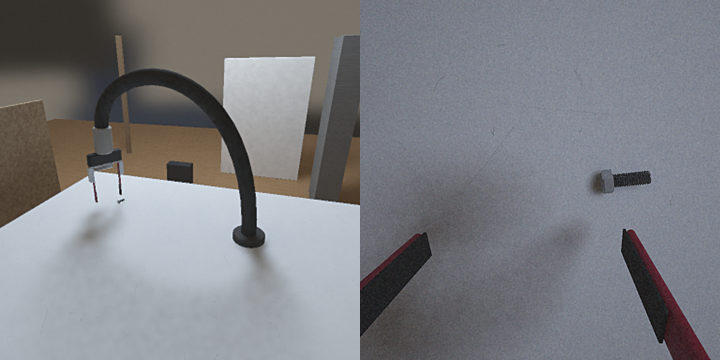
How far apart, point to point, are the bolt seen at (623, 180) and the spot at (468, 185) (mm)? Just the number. 91
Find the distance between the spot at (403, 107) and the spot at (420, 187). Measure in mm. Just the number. 46
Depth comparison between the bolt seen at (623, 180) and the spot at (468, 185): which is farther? spot at (468, 185)
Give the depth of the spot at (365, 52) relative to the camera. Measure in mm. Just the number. 120
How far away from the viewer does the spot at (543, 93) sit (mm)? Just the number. 115
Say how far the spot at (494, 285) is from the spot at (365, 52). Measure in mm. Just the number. 156
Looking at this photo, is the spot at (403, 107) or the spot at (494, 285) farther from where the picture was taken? spot at (494, 285)
